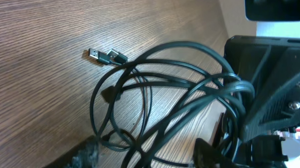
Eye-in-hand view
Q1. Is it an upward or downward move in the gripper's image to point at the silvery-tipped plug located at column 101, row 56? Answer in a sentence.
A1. To be aimed dead at the silvery-tipped plug located at column 101, row 56, I should move in my camera view up.

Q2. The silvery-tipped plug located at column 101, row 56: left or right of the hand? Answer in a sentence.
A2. Horizontally, the silvery-tipped plug located at column 101, row 56 is offset from the gripper to the left.

